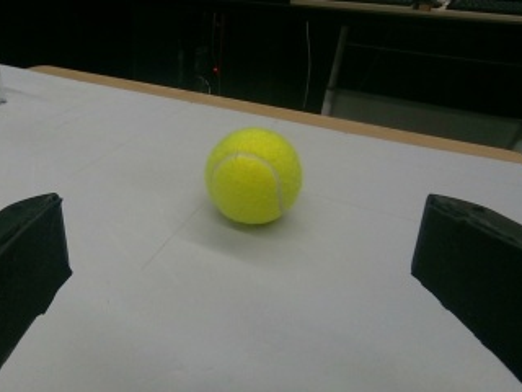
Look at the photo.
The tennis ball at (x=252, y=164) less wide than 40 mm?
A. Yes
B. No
B. No
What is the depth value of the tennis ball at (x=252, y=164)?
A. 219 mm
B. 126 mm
A. 219 mm
